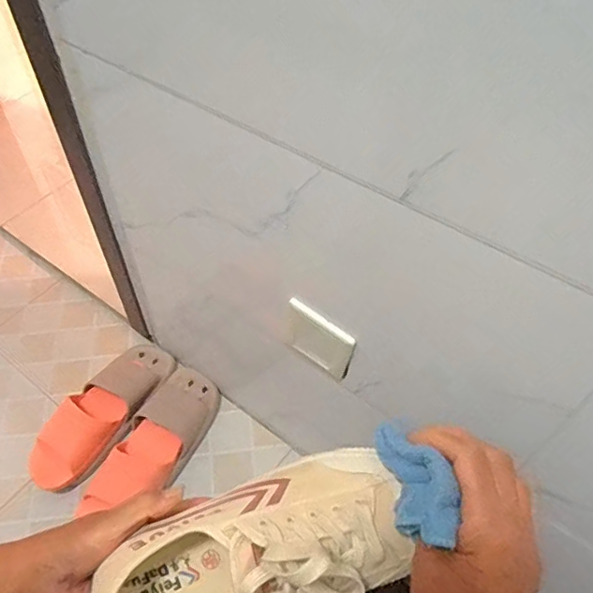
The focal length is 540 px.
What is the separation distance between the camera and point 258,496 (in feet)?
1.163

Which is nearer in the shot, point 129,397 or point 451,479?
point 451,479

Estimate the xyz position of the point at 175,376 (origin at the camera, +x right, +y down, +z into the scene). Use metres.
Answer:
(-0.213, 0.139, 0.930)

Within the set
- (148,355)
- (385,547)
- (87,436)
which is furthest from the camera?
(148,355)

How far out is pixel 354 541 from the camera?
0.343 metres

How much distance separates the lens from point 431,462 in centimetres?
32.6

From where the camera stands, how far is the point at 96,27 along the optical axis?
1.672 feet

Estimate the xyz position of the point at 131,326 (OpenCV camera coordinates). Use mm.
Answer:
(-306, 55, 978)

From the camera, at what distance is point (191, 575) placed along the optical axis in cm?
36.5

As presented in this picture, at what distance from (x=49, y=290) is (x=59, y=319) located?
0.261 feet

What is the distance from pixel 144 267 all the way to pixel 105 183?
0.564 feet

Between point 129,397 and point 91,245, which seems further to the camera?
point 91,245

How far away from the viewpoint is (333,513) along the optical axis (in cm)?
34.7

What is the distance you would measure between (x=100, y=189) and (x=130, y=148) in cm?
9.2

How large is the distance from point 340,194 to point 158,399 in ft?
1.496

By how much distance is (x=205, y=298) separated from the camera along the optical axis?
3.142 feet

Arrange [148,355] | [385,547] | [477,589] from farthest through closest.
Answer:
1. [148,355]
2. [385,547]
3. [477,589]

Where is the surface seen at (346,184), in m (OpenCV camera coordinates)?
(0.080, -0.184, 0.880)

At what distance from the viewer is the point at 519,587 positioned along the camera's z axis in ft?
0.953

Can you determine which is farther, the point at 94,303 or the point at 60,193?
the point at 60,193

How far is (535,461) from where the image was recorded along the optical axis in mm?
505

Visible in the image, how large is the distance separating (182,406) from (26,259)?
50.7cm

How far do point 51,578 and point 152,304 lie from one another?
609 mm
